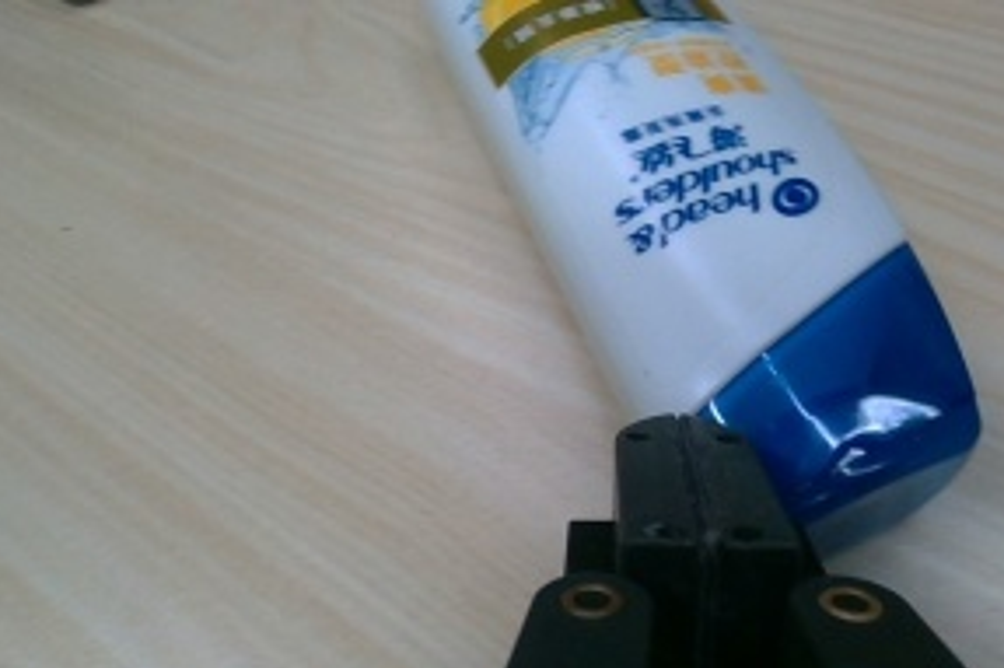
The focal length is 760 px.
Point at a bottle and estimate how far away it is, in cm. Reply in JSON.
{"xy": [722, 236], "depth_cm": 12.2}
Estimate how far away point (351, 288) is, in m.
0.17
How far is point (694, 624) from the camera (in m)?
0.08
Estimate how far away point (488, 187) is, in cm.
17.6
